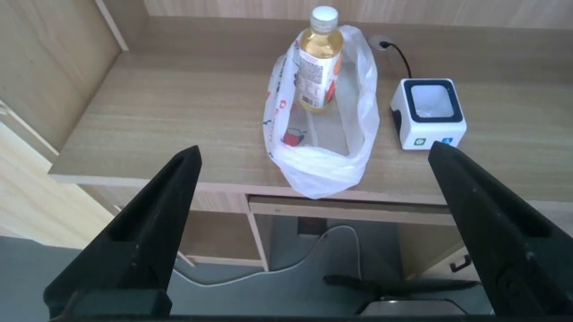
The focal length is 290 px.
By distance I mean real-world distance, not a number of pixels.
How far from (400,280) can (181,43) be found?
985 mm

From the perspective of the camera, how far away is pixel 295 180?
0.41 metres

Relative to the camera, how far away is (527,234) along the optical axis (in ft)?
0.28

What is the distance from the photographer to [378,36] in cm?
67.0

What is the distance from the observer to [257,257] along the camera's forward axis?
98.3 cm

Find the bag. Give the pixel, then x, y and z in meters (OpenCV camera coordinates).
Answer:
[309, 165], at (0.036, -0.002, 0.397)

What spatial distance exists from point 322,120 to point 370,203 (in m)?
0.17

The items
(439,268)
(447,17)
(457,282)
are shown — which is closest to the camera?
(447,17)

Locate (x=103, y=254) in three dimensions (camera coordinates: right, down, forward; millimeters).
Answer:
(-46, 22, 77)

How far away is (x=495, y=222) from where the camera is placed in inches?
3.44

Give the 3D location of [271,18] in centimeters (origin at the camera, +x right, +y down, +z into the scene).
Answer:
(-2.3, -35.3, 70.3)

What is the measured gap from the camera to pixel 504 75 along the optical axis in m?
0.60

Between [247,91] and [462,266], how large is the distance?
0.73 m

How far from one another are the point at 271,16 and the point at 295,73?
0.32 metres

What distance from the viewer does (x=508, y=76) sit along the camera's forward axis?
0.60 metres

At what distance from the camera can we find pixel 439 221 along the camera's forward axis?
0.56m

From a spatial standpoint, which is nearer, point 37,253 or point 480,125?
point 480,125

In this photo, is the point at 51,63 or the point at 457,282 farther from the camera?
the point at 457,282
